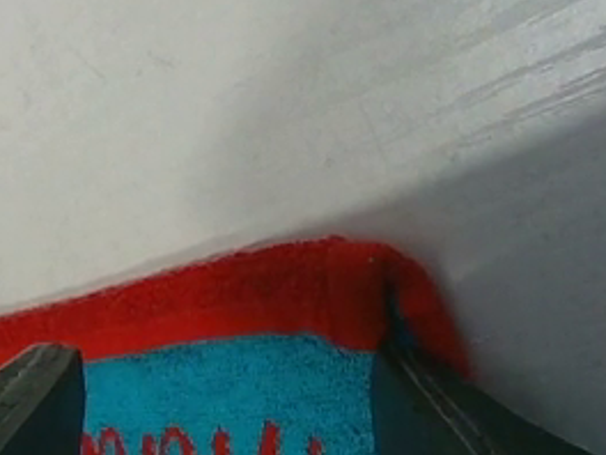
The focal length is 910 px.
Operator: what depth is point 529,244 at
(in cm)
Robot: 13.0 cm.
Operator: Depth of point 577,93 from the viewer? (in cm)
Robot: 11.9 cm.
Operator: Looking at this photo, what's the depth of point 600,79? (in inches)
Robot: 4.6 in.
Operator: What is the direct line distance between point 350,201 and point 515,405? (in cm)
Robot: 4.1 cm.
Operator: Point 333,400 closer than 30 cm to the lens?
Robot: Yep.
